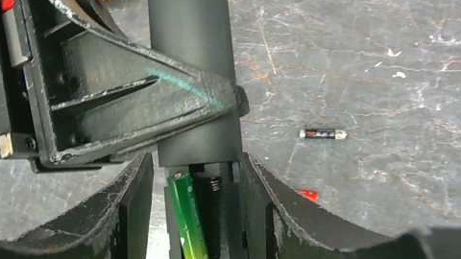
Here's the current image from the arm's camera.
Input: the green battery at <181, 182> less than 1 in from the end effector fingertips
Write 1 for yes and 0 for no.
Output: 1
